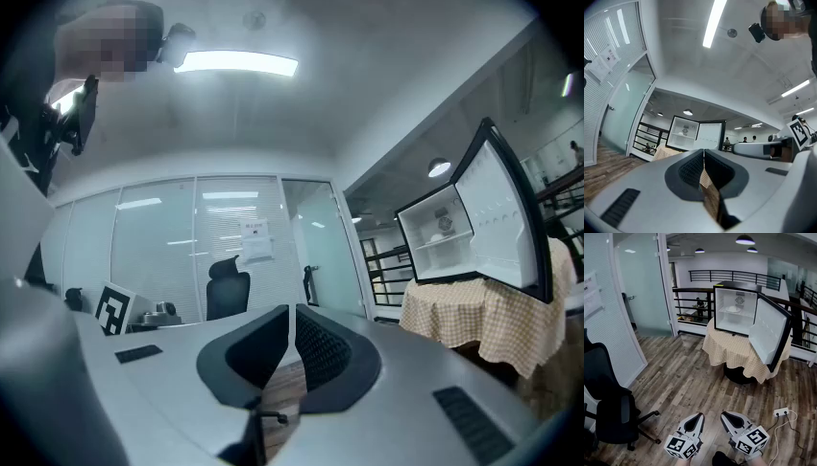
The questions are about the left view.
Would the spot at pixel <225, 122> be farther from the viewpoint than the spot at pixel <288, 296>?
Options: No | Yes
Yes

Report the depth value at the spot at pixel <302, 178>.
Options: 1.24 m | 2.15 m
2.15 m

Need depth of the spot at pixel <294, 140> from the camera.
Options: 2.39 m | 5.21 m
2.39 m

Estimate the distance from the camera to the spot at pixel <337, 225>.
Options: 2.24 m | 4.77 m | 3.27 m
2.24 m

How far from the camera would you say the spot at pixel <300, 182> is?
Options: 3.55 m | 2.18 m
2.18 m

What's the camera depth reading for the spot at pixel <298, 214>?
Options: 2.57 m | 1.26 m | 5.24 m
2.57 m

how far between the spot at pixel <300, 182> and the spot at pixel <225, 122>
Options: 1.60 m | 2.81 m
1.60 m

